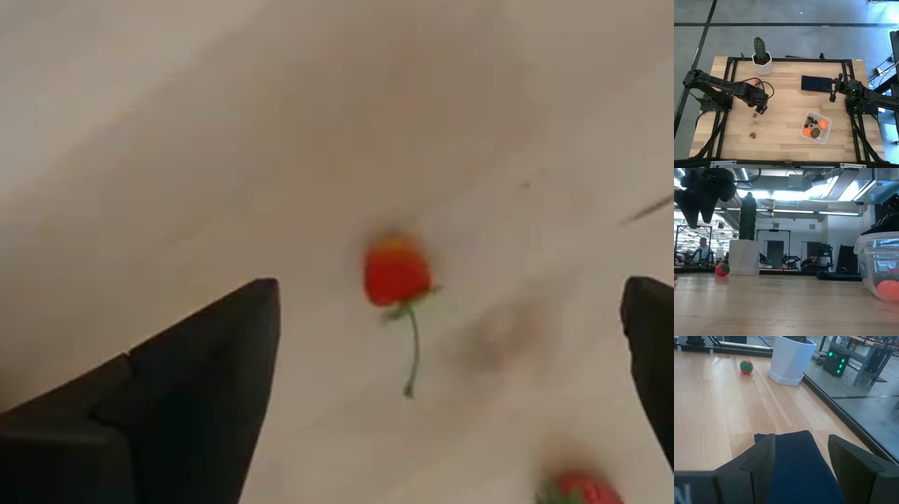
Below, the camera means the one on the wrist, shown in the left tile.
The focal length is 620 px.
The strawberry at 397,271 — how far ahead of the fingertips along the approach axis?
A) 0.102m
B) 0.072m
C) 0.201m
D) 0.143m
=> A
sideways offset the strawberry at 397,271 vs gripper
=> Left by 0.003m
